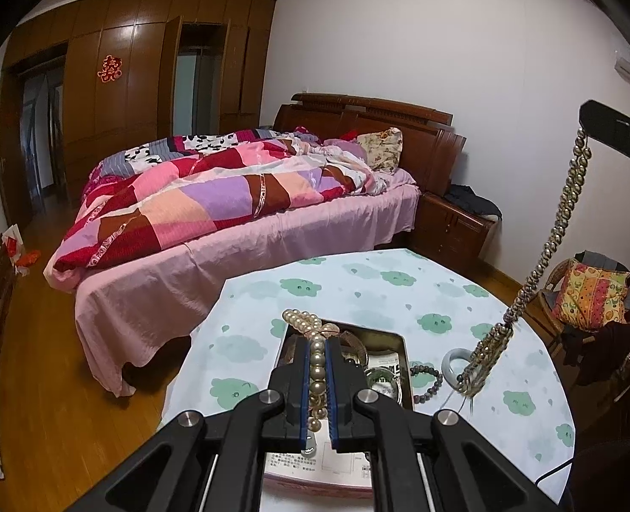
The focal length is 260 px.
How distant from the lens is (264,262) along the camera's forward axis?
3.127 ft

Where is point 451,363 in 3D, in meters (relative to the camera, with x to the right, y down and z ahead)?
(0.203, 0.155, 0.325)

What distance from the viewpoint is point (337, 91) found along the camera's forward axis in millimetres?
2282

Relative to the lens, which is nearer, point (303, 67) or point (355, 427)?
point (355, 427)

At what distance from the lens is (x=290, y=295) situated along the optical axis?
40.3 cm

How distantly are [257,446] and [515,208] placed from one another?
6.746 feet

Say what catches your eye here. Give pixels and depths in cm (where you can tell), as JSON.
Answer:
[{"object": "table", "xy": [353, 282], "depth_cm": 45.5}, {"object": "white pearl necklace", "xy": [316, 369]}, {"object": "cushion", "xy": [589, 294]}, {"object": "booklet", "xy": [319, 468], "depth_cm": 18.6}, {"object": "pale ring-shaped bangle", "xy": [451, 362]}, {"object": "dark bead bracelet", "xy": [428, 383]}]

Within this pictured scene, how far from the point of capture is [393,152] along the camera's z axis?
171.1 centimetres

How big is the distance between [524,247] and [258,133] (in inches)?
94.72

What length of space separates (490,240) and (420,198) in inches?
23.44

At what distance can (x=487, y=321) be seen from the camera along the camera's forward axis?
400mm

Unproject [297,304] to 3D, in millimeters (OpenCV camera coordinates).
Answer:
(-27, 73, 389)

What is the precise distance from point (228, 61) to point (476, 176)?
3033 millimetres

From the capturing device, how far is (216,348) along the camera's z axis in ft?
0.981

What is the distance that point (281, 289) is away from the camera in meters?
0.413

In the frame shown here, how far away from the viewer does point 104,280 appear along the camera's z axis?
572 mm

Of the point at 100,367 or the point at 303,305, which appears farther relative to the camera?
the point at 100,367

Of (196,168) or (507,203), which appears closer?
(196,168)
